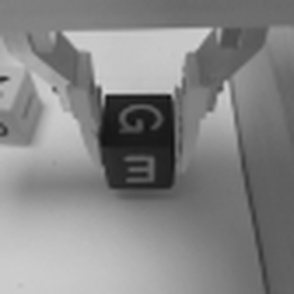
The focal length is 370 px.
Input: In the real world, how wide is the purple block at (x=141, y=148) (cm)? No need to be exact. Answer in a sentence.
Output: The purple block at (x=141, y=148) has a width of 4 cm.
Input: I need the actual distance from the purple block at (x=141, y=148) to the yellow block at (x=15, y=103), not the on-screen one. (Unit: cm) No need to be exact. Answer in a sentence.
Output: distance from the purple block at (x=141, y=148) to the yellow block at (x=15, y=103) is roughly 8 cm
